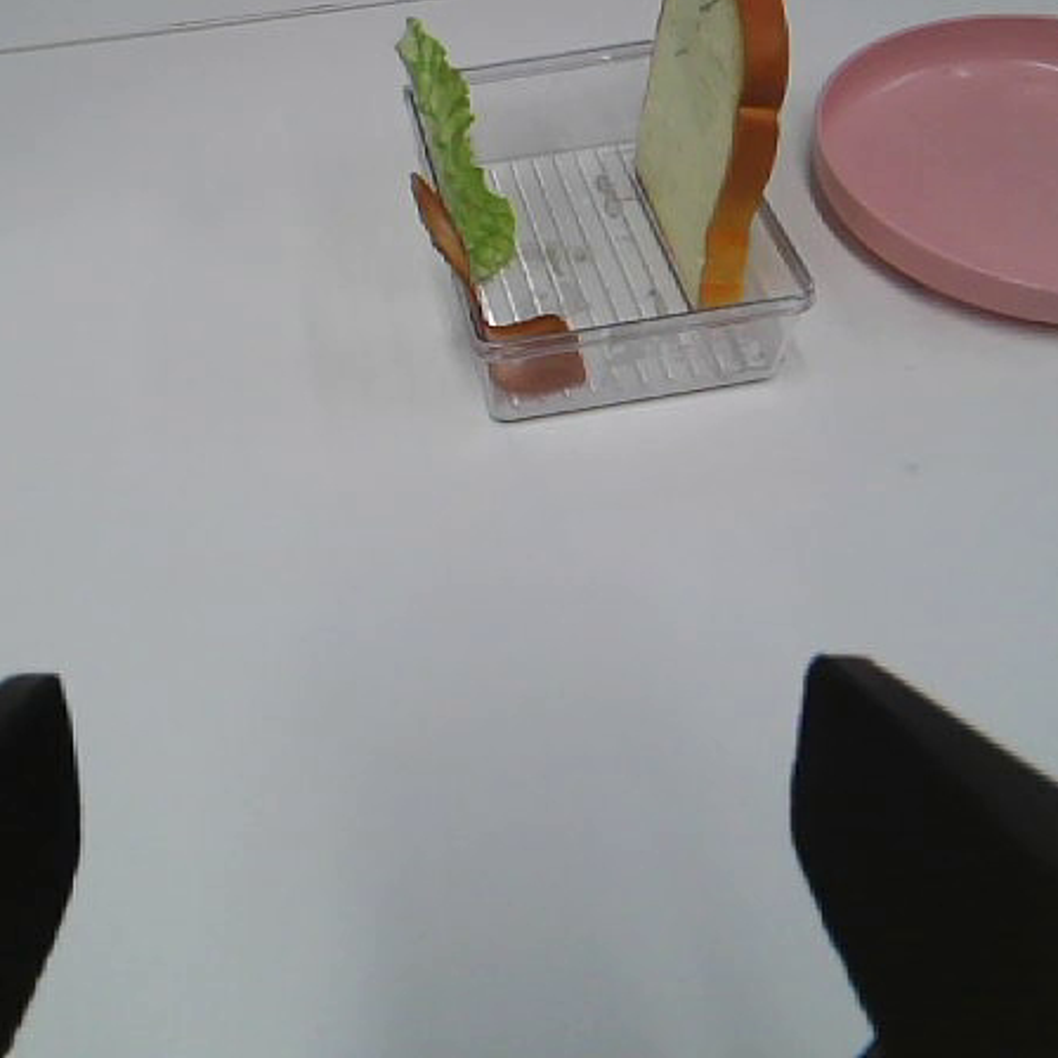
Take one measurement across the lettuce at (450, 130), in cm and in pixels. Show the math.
Physical size ~ 11.2 cm
Opposite edges: (409, 20), (500, 265)
Size in pixels = sqrt((500 - 409)**2 + (265 - 20)**2) = 261 px
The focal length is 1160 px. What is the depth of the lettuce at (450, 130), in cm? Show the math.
Distance from the camera = focal length * physical size / size in pixels = 1160 * 11.2 / 261 = 49.8 cm
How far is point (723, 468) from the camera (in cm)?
45.5
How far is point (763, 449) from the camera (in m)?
0.460
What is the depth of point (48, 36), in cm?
68.7
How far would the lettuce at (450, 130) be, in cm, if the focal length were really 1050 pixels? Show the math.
Distance from the camera = focal length * physical size / size in pixels = 1050 * 11.2 / 261 = 45.1 cm
